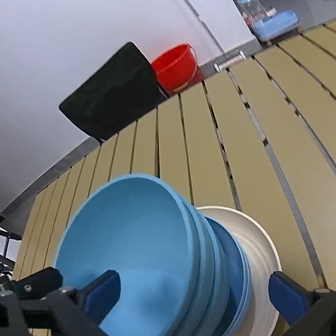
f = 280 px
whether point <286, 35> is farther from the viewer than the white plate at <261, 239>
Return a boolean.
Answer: true
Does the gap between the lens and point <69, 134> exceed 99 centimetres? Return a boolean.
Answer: true
